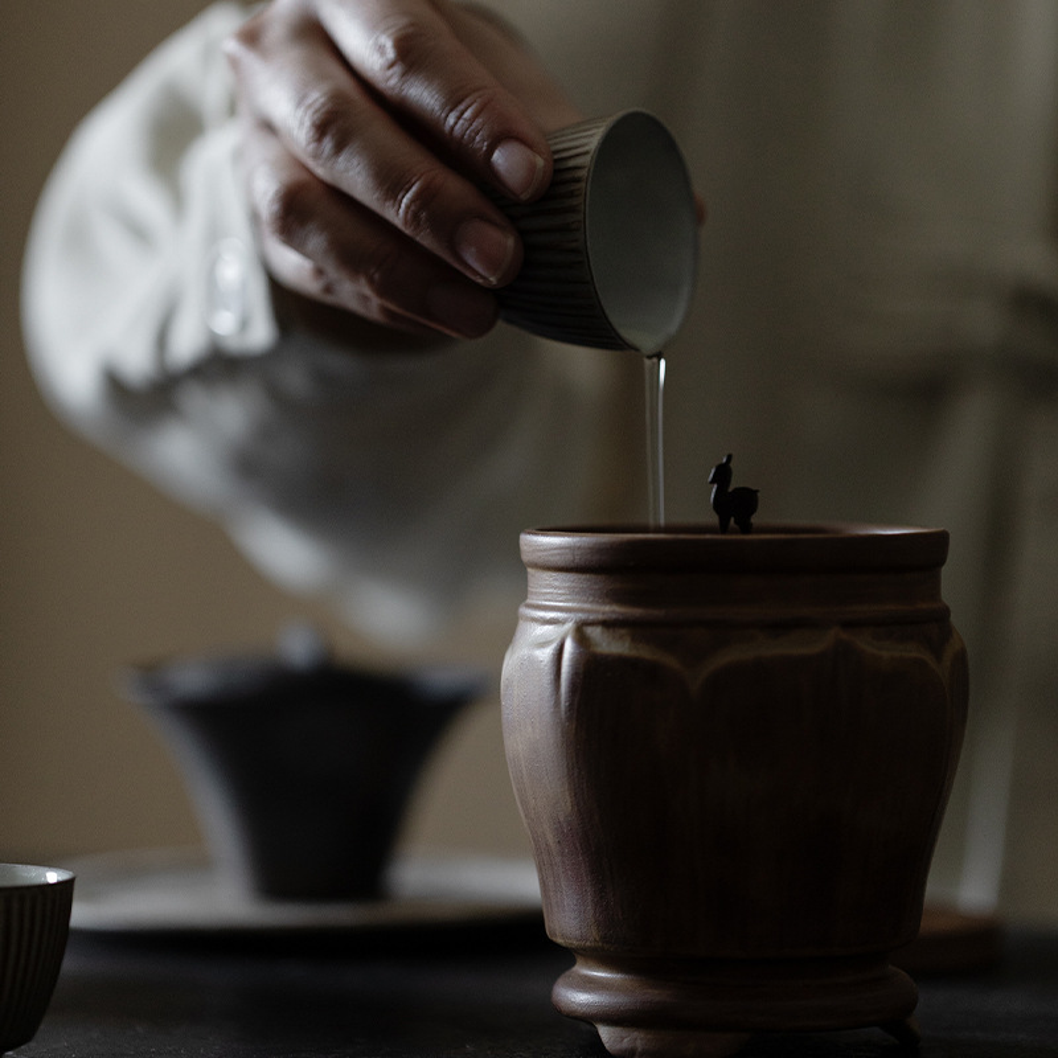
> The dark gaiwan at (x=302, y=759) — depth (cm)? Just the number.
74.3
> I'm wondering how far the small ribbed teacup at (x=609, y=240) is from the small dark animal figurine at (x=732, y=499). Measure in cm. Just the number.
8.4
> Find the depth of the ceramic saucer. Measure in cm. Just the number.
71.8
> Tell me the distance from the viewpoint to the small dark animal figurine. Measure in cm. Just the number.
56.5
> Estimate the true distance between the ceramic saucer at (x=229, y=909) and the dark gaiwan at (x=302, y=759). Measure in cm. Just the number.
5.2
> How far off is the small ribbed teacup at (x=609, y=240) from whoever took this picture (cm)? Just the number.
60.9
